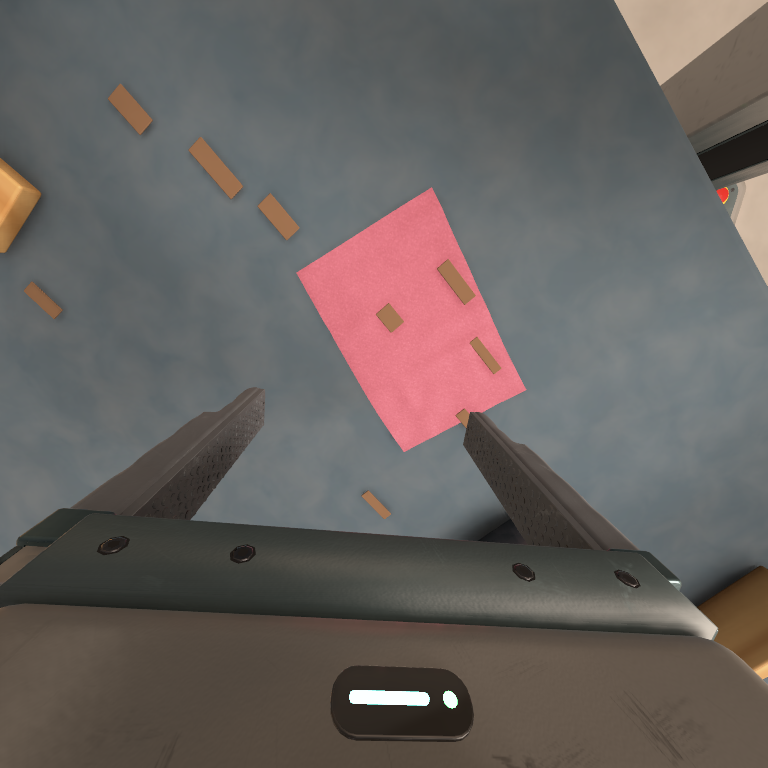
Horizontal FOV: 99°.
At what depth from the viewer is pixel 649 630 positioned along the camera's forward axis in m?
0.062

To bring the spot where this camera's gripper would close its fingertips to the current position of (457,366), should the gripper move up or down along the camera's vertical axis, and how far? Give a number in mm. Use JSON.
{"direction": "up", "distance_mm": 40}

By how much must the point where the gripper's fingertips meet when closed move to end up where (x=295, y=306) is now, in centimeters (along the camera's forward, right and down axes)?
(11.5, -7.8, -9.9)

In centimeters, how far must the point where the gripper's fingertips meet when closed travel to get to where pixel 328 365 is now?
14.4

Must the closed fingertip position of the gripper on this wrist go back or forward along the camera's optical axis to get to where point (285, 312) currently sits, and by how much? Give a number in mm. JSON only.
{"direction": "forward", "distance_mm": 116}

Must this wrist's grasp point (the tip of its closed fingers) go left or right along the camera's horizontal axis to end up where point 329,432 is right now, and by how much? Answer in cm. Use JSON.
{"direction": "left", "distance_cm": 5.0}

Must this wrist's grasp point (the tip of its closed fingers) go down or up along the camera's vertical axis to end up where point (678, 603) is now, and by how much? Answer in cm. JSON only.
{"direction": "down", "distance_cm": 2.4}

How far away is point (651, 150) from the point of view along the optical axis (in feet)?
0.945

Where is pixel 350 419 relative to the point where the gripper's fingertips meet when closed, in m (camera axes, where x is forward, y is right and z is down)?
(0.144, -0.026, 0.017)

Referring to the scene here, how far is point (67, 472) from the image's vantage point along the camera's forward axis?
0.367 meters

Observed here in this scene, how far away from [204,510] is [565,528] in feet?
1.299

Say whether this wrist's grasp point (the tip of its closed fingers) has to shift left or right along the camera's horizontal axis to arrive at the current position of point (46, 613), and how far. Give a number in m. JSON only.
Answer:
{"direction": "left", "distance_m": 0.040}

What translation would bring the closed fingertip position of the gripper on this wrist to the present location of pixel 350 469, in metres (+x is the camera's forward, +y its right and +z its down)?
(0.159, -0.028, 0.075)

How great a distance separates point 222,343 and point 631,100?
433mm

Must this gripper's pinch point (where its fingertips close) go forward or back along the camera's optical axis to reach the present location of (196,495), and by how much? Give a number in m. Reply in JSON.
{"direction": "back", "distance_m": 0.086}

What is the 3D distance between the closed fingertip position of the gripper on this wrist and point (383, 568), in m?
0.143

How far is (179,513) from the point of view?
0.358ft

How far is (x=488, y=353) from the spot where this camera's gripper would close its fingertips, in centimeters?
17.8

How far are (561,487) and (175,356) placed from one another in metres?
0.359

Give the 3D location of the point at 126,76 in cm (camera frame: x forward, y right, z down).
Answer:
(27.5, -21.9, -26.2)
